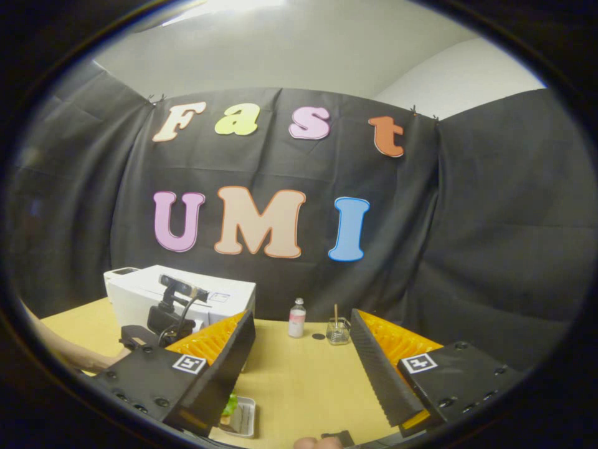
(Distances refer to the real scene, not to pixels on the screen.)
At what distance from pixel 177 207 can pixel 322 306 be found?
32.96 inches

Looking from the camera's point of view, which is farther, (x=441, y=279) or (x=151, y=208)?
(x=151, y=208)

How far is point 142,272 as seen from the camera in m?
0.574

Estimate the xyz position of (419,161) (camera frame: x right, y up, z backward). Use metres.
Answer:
(0.562, 0.339, -0.777)

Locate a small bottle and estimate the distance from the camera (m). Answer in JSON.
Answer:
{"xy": [296, 317], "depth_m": 0.677}

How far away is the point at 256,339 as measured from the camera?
24.66 inches

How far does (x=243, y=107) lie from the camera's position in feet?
2.670

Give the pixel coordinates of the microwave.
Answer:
(204,299)

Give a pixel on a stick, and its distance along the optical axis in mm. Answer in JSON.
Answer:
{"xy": [336, 330], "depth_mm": 649}

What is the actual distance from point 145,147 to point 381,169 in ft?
4.093

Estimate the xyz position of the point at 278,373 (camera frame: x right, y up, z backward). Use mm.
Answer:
(-66, -502, -437)

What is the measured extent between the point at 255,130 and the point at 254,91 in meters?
0.319

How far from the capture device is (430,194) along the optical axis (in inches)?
30.94

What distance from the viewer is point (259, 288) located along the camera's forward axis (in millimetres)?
806

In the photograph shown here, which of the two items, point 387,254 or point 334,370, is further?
point 387,254

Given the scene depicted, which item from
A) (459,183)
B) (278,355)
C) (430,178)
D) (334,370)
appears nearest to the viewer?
(334,370)

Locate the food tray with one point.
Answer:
(239, 416)

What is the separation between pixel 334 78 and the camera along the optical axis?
1164 mm

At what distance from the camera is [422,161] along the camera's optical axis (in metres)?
0.773

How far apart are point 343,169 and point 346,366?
2.818 feet

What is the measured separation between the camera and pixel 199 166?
79.7 centimetres
